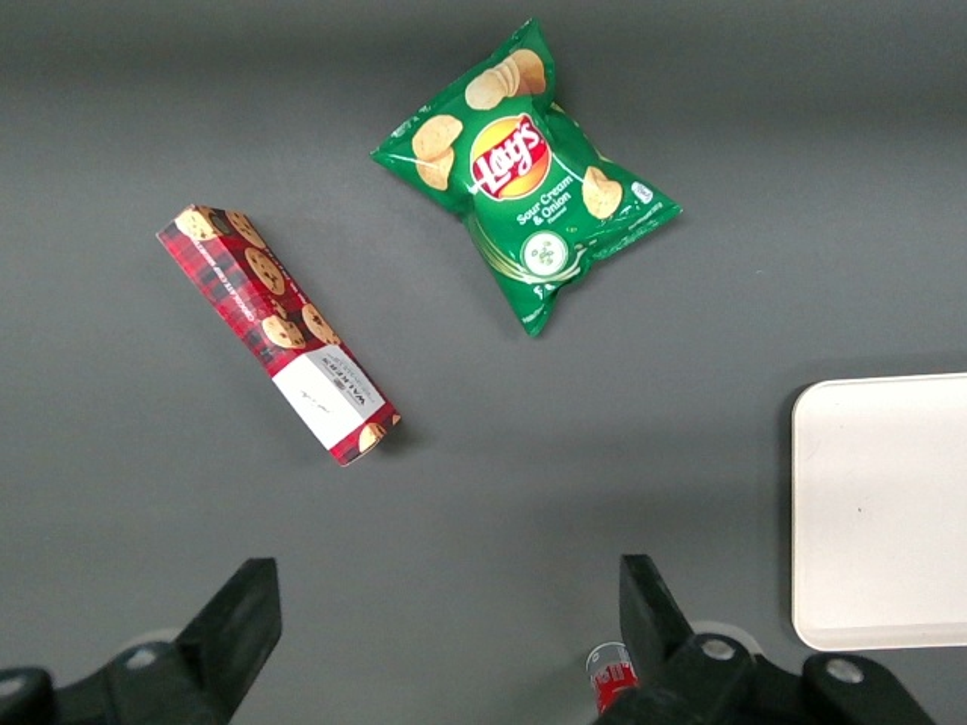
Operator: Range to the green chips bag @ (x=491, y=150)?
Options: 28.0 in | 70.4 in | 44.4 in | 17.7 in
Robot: 17.7 in
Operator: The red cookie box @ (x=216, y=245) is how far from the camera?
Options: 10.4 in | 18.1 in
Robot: 18.1 in
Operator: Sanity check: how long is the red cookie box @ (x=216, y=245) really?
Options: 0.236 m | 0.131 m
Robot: 0.236 m
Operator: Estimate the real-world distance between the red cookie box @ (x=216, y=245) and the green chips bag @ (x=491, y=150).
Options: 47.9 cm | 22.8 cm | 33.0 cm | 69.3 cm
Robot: 22.8 cm
